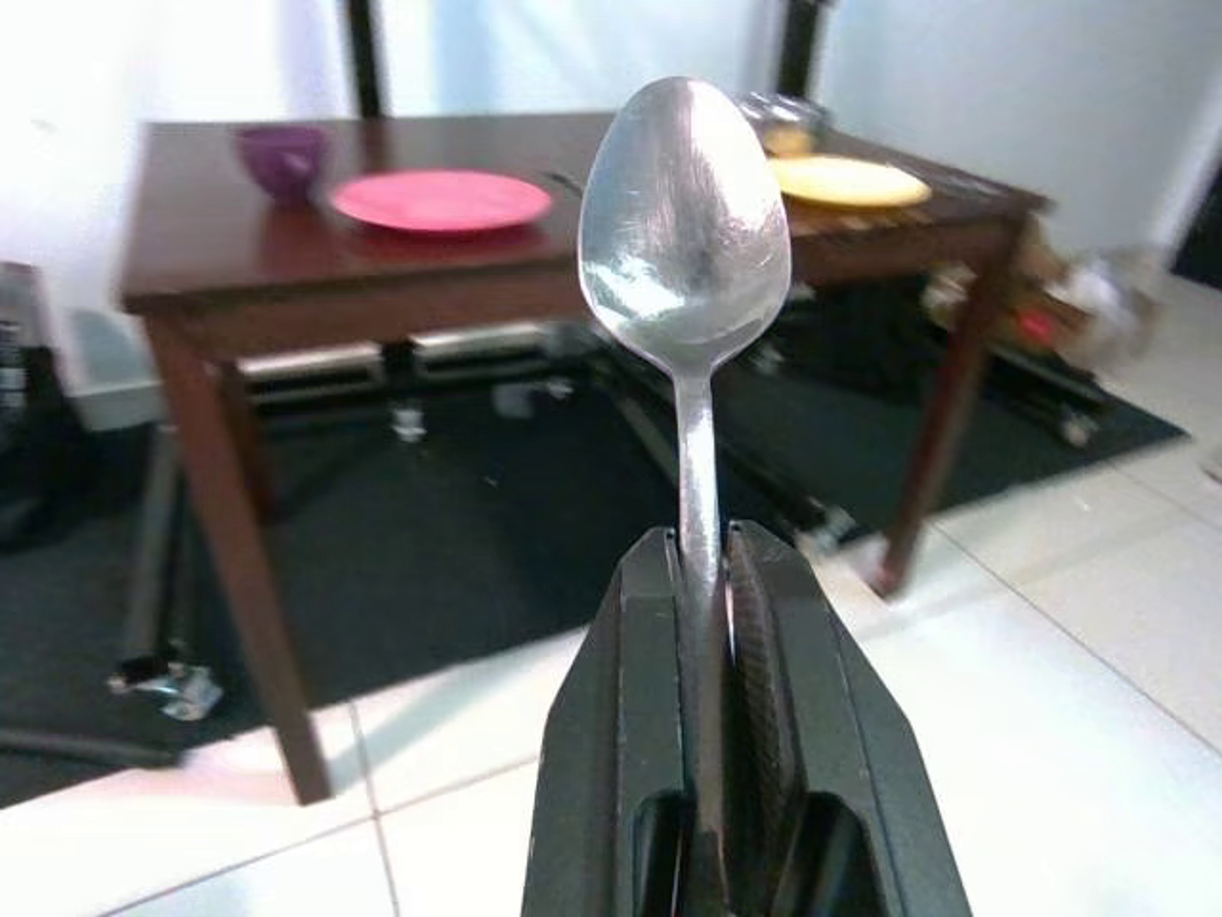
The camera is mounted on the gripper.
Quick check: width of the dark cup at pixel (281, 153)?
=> Just about 6.9 centimetres.
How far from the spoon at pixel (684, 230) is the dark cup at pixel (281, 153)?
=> About 72.0 centimetres.
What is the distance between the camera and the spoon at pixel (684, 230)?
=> 12.9 centimetres, roughly.
